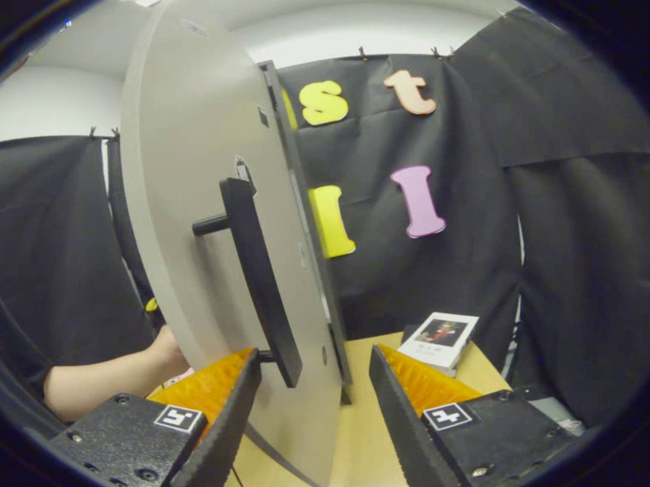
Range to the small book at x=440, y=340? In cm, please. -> Its depth is about 59.6cm.
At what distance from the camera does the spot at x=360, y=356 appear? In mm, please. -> The spot at x=360, y=356 sits about 760mm away.
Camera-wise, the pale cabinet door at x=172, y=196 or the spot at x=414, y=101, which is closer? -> It's the pale cabinet door at x=172, y=196.
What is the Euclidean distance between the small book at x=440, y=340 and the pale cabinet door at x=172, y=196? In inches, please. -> Just about 27.7in.
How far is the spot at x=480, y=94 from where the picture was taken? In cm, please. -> It's about 71.6cm away.
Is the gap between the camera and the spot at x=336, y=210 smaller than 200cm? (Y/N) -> Y
